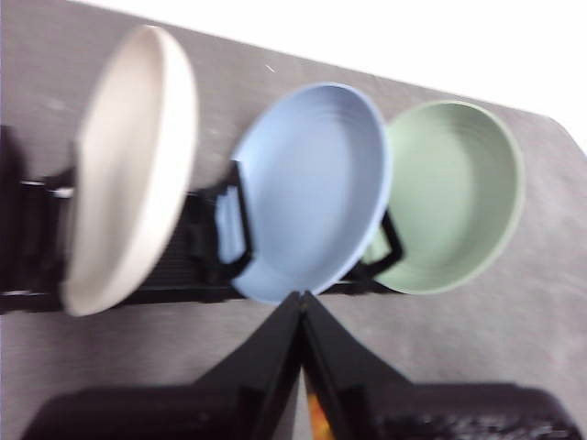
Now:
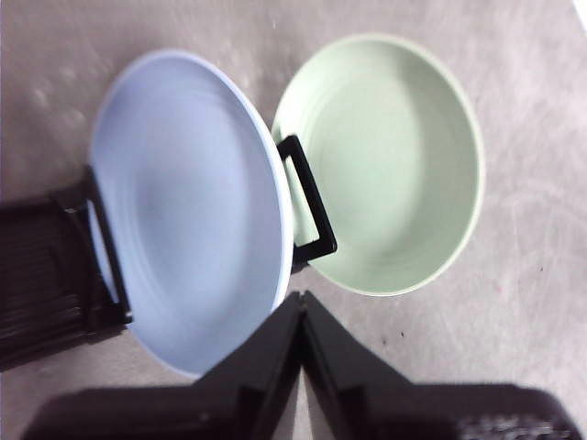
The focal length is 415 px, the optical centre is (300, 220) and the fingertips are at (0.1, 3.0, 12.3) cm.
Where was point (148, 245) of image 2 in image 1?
[263, 226]
